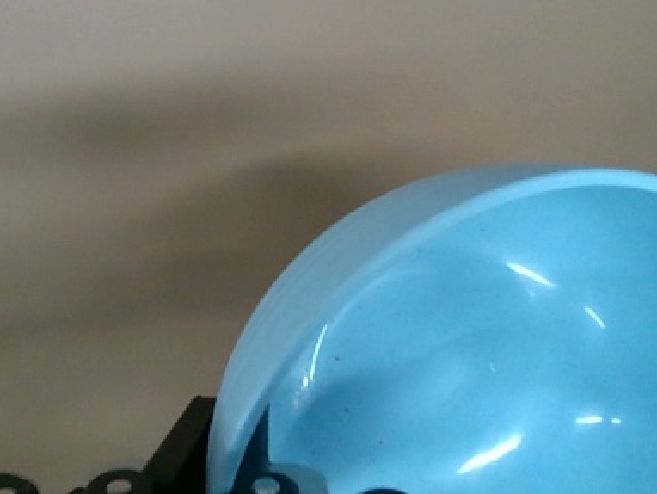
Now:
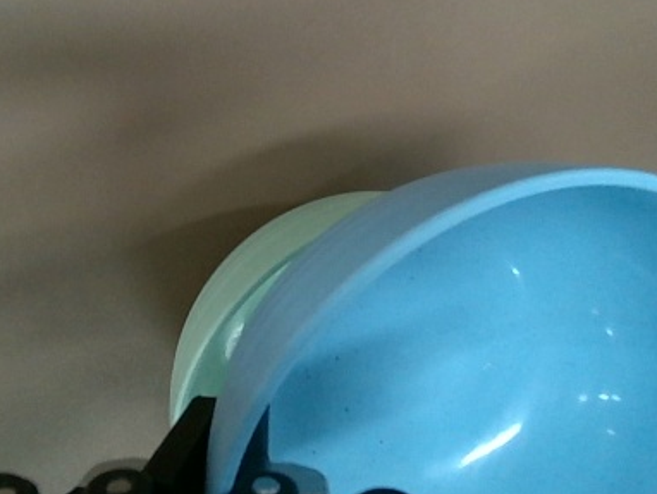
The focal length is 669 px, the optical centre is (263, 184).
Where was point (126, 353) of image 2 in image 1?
hidden
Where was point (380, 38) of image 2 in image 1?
out of view
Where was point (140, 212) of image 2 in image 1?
hidden
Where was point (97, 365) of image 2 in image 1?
hidden
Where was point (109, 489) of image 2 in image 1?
on the gripper
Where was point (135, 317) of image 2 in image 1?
hidden
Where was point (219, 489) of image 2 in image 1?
on the gripper
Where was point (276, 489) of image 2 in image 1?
on the gripper
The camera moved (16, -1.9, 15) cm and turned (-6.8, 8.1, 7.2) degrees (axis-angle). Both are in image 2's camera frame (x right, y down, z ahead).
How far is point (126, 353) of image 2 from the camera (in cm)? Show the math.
In image 1: hidden, so can't triangulate
Depth by eye: about 23.0 cm
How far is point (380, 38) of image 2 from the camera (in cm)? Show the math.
In image 1: out of view, so can't triangulate
Depth by eye: about 22.6 cm
